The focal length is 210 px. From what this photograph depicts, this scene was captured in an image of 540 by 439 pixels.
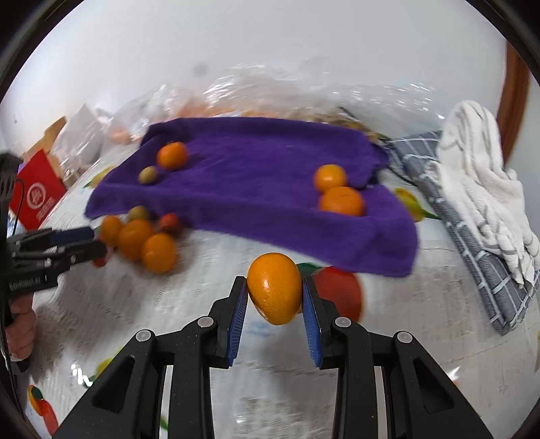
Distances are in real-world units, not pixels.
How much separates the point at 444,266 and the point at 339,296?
5.05 inches

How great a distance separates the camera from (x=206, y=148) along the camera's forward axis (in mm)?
298

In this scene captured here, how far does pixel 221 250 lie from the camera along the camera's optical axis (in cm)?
17.8

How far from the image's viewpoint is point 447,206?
183mm

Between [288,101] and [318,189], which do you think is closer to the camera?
[318,189]

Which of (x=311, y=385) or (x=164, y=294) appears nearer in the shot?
(x=311, y=385)

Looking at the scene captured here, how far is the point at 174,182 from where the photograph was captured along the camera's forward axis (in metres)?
0.24

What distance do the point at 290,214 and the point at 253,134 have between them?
0.21m

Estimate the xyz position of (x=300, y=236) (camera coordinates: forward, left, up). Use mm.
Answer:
(168, -21, -6)

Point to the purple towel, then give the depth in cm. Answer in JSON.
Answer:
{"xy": [257, 189], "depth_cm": 22.7}

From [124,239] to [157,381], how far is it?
0.15 meters

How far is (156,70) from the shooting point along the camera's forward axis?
1.120 ft

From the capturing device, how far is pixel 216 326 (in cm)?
7.5

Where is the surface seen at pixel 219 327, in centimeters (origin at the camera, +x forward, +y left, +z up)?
(7.3, 2.1, -3.8)

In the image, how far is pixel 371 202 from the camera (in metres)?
0.18

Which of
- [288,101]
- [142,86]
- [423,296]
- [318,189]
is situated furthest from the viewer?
[142,86]

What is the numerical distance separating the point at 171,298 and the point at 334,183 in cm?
18.3

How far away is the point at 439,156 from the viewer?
0.760 feet
